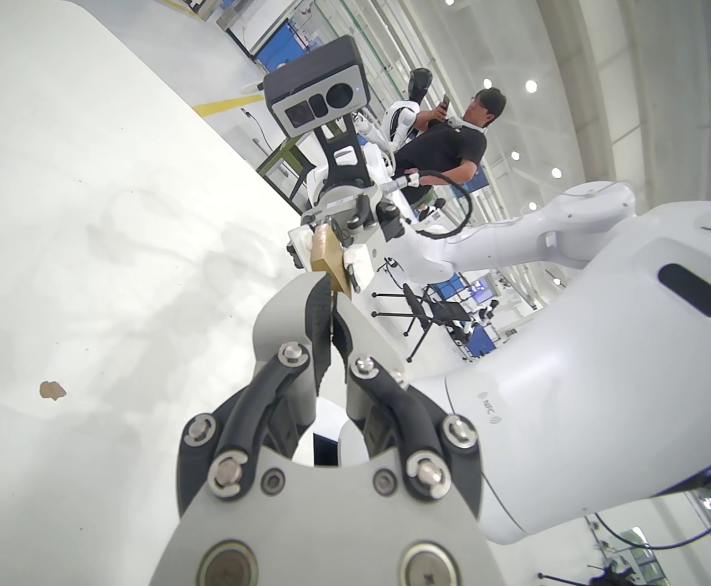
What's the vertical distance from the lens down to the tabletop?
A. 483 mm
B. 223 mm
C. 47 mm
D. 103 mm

B

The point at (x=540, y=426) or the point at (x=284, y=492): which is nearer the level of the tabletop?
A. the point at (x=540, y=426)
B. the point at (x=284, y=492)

B

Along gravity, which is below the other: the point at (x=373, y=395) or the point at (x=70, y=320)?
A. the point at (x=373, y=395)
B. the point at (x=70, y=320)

B

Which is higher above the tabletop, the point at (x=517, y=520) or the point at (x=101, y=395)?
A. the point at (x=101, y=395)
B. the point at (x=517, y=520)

B

